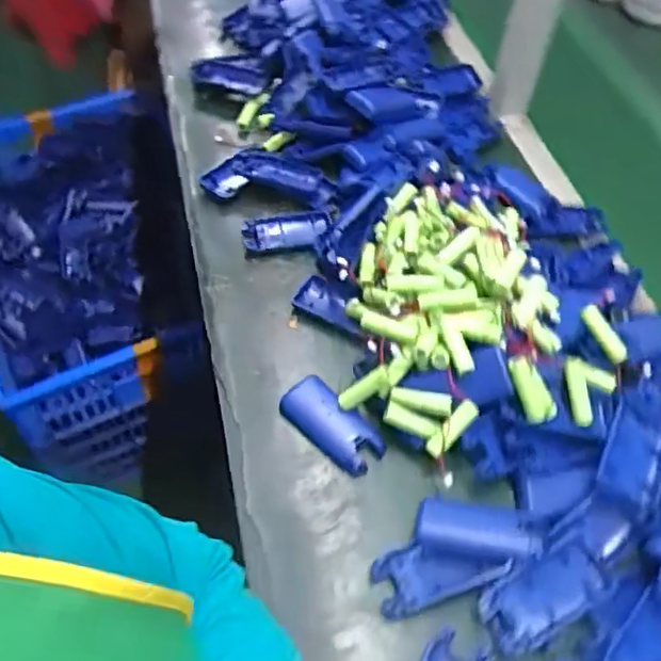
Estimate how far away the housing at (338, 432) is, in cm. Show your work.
Opposite edges: (296, 383), (381, 458)
Real span ≈ 9.6 cm
Apparent span = √((381 − 296)² + (458 − 383)²) = 113 px
Focal length ≈ 650 px
Distance = focal length × real span / apparent span = 650 × 9.6 / 113 = 55.2 cm
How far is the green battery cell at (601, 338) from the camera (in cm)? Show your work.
Opposite edges: (584, 307), (624, 362)
Real span ≈ 5.9 cm
Apparent span = √((624 − 584)² + (362 − 307)²) = 68 px
Distance = focal length × real span / apparent span = 650 × 5.9 / 68 = 56.4 cm
